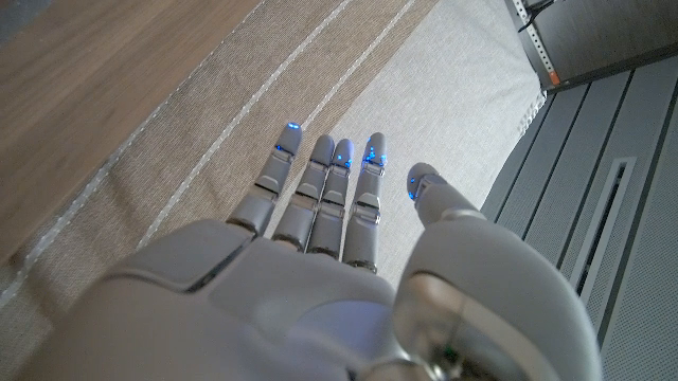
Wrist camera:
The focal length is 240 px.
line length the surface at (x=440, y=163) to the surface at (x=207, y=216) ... 25 in
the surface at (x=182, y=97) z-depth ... 17 in
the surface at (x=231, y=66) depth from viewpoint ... 18 in
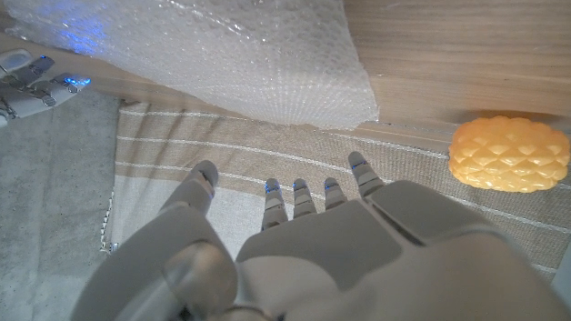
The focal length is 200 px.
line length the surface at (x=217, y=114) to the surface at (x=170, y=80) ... 17 in
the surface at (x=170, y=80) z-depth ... 15 in
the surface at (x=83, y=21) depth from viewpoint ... 8 in
